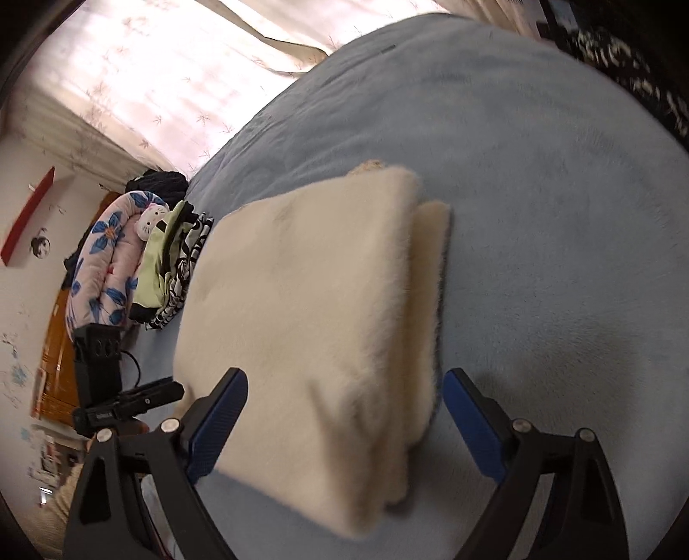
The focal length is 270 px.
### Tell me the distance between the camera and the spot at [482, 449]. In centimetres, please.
7.1 cm.

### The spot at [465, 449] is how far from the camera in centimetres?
11.9 cm.

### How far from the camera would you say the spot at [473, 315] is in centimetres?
14.8 cm.

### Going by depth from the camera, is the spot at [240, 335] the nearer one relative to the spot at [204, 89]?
Yes.

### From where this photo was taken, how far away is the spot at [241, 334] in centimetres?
19.4 cm.

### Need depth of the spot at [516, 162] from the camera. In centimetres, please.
15.9 cm.

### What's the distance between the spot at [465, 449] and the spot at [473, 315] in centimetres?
8.1 cm.

